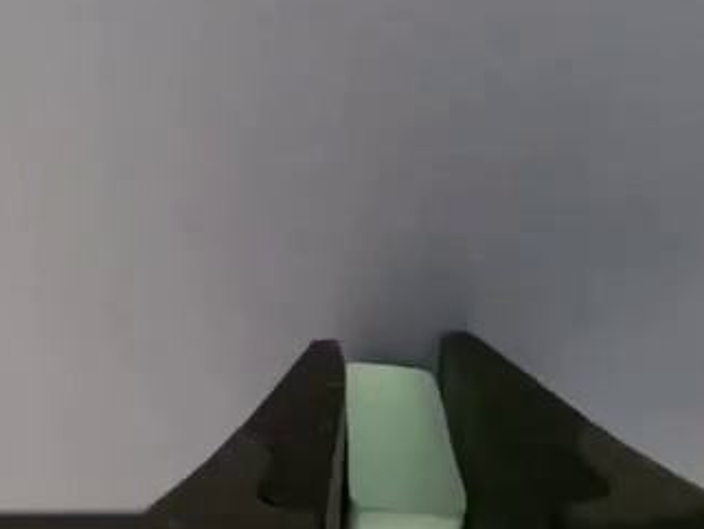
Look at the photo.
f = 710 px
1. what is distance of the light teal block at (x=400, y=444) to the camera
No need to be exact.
roughly 9cm
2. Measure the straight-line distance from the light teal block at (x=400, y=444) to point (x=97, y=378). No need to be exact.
roughly 5cm
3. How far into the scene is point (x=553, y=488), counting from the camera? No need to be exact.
roughly 6cm
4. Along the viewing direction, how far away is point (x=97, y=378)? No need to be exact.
roughly 11cm
